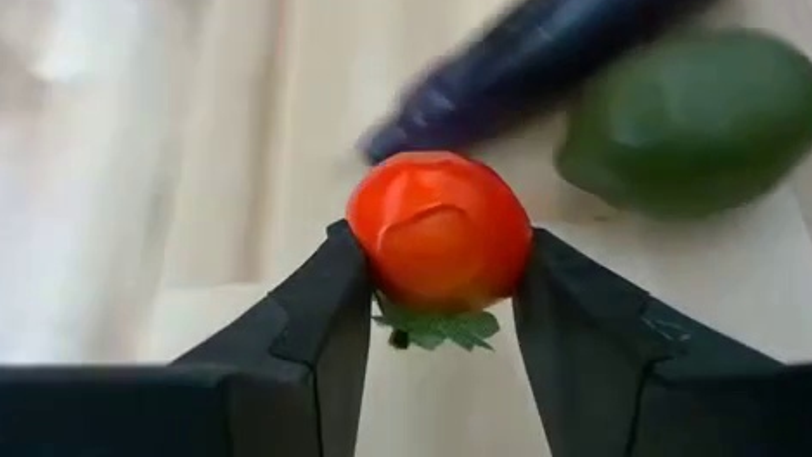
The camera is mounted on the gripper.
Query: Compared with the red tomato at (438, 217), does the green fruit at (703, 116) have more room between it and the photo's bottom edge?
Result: Yes.
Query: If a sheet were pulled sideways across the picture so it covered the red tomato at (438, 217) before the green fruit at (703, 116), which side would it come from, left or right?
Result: Left.
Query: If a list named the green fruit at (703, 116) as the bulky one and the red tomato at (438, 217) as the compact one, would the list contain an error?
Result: No.
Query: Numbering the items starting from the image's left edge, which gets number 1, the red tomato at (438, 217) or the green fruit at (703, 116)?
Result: The red tomato.
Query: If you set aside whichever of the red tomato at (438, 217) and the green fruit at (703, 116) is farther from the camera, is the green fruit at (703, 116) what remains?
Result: No.
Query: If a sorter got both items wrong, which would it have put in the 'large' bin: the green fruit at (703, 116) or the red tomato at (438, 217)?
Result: The red tomato.
